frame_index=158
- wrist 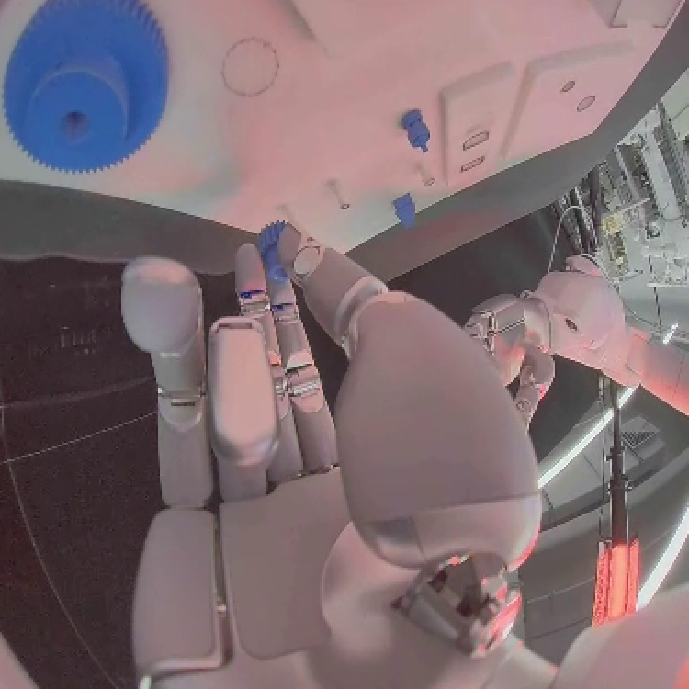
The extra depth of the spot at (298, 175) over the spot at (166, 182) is five centimetres.
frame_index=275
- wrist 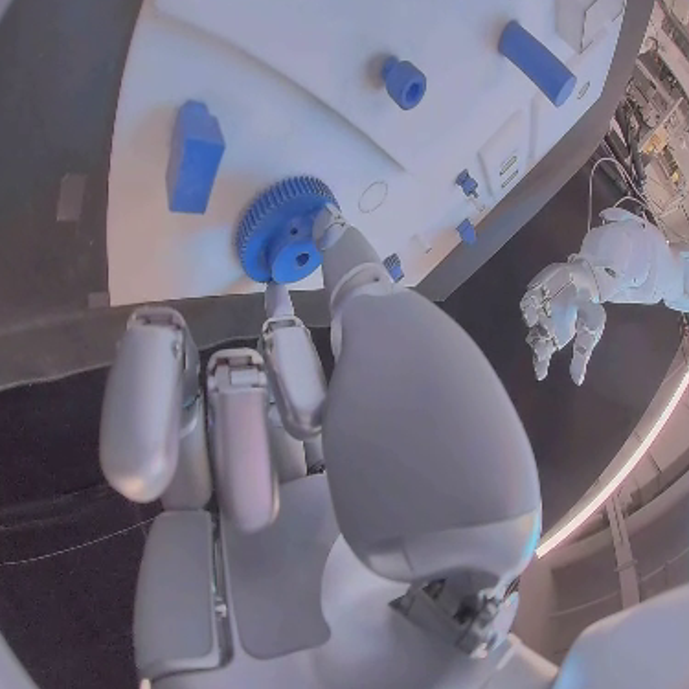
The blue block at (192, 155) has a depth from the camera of five centimetres.
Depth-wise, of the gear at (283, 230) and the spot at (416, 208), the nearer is the gear at (283, 230).
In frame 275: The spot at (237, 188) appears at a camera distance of ten centimetres.
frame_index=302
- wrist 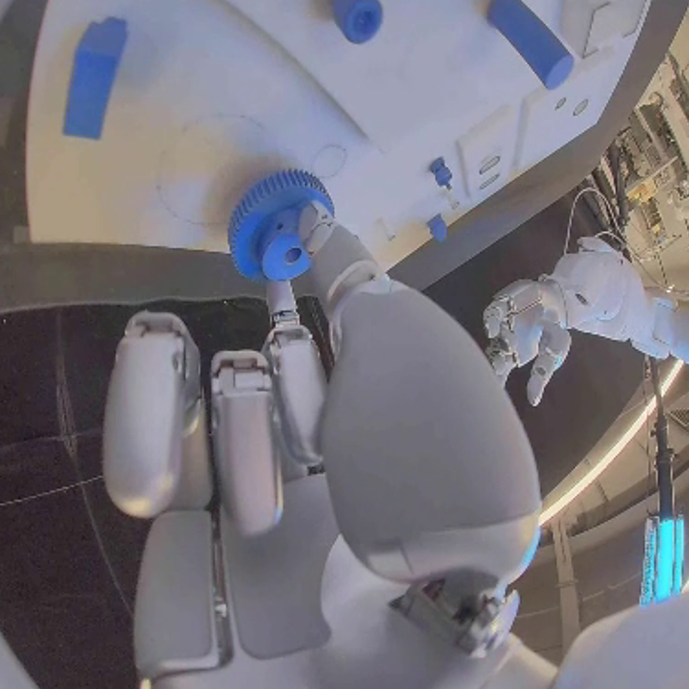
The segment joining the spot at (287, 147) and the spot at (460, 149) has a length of fourteen centimetres.
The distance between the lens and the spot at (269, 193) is ten centimetres.
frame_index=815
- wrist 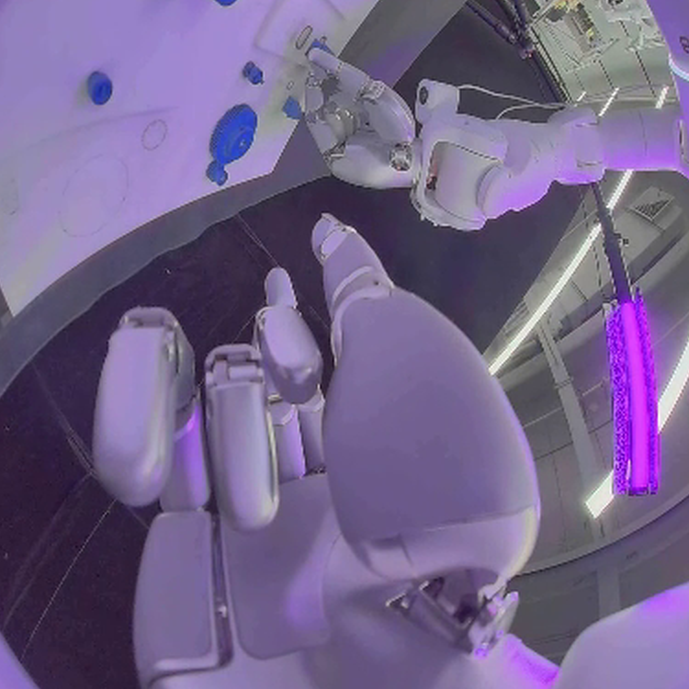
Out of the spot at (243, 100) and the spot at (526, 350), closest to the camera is the spot at (243, 100).
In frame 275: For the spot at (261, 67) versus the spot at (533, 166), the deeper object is the spot at (533, 166).
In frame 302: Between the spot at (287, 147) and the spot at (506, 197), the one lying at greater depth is the spot at (506, 197).
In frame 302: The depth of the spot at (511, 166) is twenty-one centimetres.
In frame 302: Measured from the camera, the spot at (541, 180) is thirty centimetres away.
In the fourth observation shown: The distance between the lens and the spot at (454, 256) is one hundred two centimetres.
